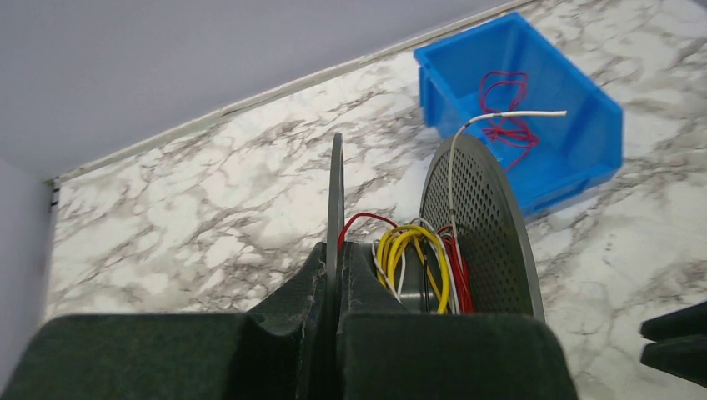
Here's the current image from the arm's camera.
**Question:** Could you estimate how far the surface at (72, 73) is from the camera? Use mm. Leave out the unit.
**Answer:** 520

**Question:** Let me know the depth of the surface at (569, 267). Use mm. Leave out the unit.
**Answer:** 417

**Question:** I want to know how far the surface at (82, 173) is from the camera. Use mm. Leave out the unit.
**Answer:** 632

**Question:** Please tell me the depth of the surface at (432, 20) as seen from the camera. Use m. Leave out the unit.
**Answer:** 0.652

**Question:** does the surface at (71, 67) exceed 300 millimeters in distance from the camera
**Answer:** yes

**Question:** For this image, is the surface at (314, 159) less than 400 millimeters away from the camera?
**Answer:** no

